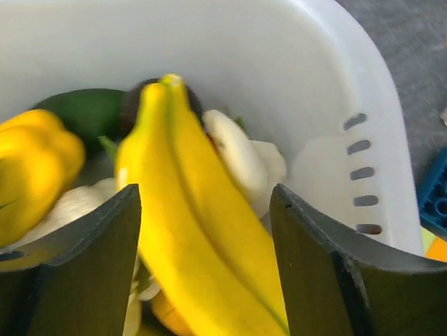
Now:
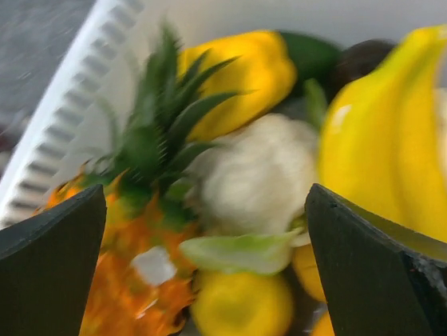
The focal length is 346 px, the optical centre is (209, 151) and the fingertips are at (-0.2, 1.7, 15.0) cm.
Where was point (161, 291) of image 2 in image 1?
out of view
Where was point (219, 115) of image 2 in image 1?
[10, 215]
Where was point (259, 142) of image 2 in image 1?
[64, 225]
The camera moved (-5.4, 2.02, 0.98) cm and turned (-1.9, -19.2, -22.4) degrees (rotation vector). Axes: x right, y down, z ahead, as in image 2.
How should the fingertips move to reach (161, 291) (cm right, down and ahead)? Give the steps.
Match in image 1: out of view, so can't triangulate
Depth by eye ≈ 16.8 cm
Right of the camera = (x − centre x) × depth / focal length = (161 − 209) × 16.8 / 346 = -2.3 cm
Down from the camera = (y − centre y) × depth / focal length = (291 − 151) × 16.8 / 346 = 6.8 cm
Offset = (right, down, depth) − fingertips = (-2.3, 6.8, 16.8) − (-0.2, 1.7, 15.0) = (-2.1, 5.1, 1.8) cm
Between the fingers? no
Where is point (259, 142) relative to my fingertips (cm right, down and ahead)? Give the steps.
Match in image 1: (64, 225)
Lens distortion: small
With the camera's turn undone = (64, 225) rotated by (1.9, 19.2, 22.4) degrees = (172, 173)
Shift in x = 172 − 259 = -87 px
Pixels from centre = 172 − 209 = -37 px
Depth = (focal length × move right − pixels from centre × move ahead) / shift = (346 × (-5.4) − (-37) × 0.98) / (-87) = (-1868.4 − (-36.26)) / (-87) = -1832.14 / (-87) = 21.1 cm
Right of the camera = (x − centre x) × depth / focal length = (259 − 209) × 21.1 / 346 = 3.0 cm
Down from the camera = (y − centre y) × depth / focal length = (142 − 151) × 21.1 / 346 = -0.5 cm
Offset = (right, down, depth) − fingertips = (3.0, -0.5, 21.1) − (-0.2, 1.7, 15.0) = (3.2, -2.2, 6.1) cm
Between the fingers? no
